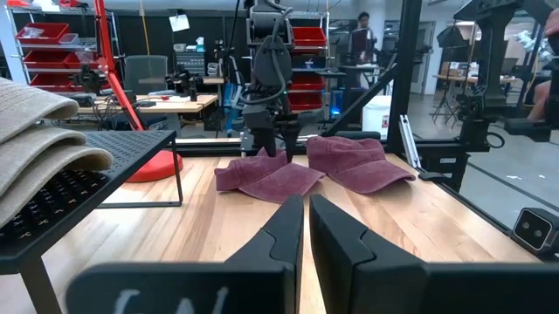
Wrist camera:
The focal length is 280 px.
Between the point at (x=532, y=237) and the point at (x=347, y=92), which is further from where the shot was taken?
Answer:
the point at (x=347, y=92)
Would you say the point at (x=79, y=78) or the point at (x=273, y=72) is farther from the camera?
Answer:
the point at (x=79, y=78)
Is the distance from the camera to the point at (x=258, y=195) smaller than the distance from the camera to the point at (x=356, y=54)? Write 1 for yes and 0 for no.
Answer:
1
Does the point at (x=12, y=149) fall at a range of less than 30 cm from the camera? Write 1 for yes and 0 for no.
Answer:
1
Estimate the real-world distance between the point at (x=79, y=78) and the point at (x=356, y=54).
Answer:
350.4 cm
